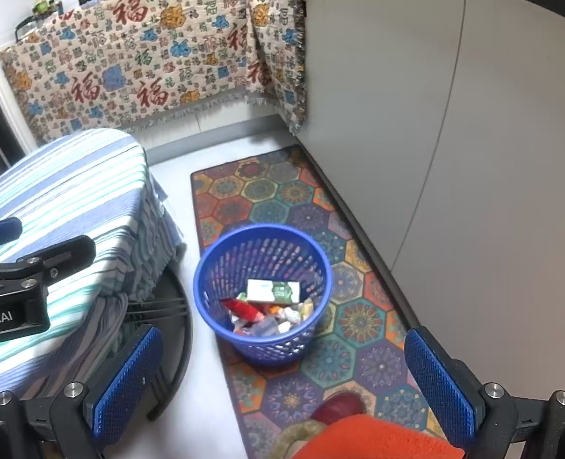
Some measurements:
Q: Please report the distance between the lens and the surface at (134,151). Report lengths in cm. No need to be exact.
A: 46 centimetres.
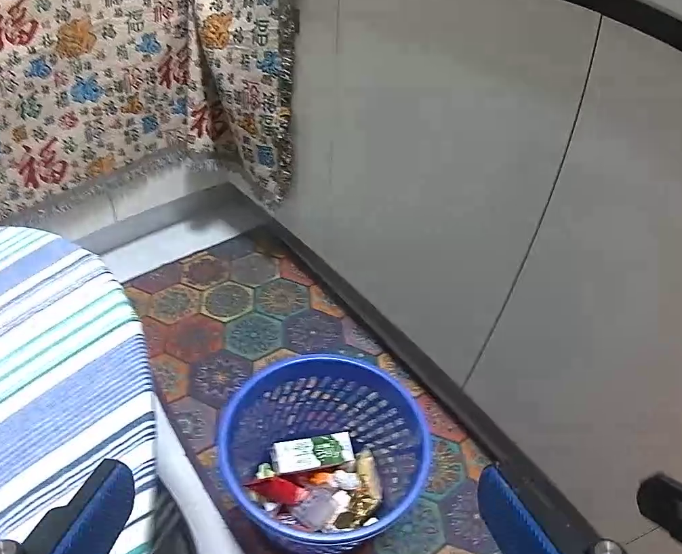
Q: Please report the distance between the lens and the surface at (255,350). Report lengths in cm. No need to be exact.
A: 88 centimetres.
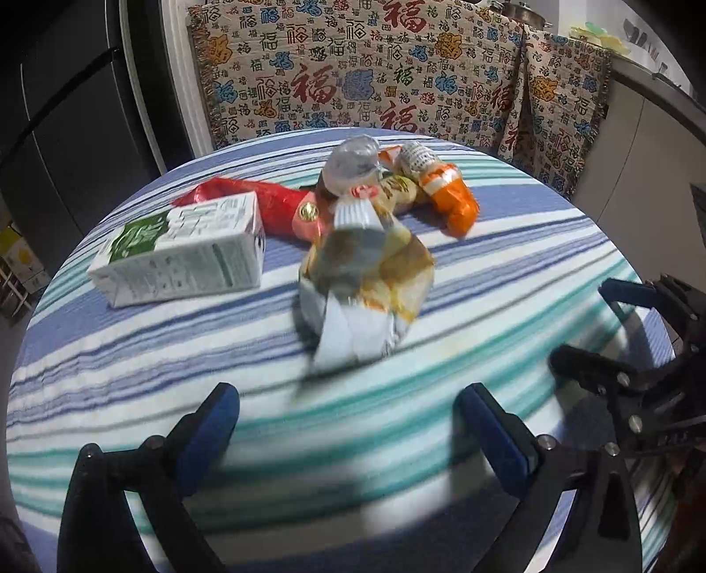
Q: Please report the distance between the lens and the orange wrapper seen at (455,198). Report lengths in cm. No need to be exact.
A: 17 centimetres.
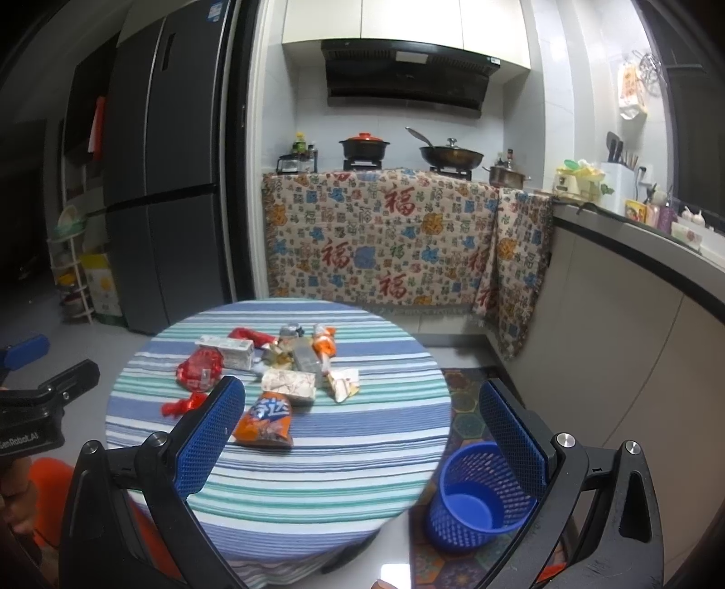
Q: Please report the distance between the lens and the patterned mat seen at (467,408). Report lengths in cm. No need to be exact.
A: 101 centimetres.
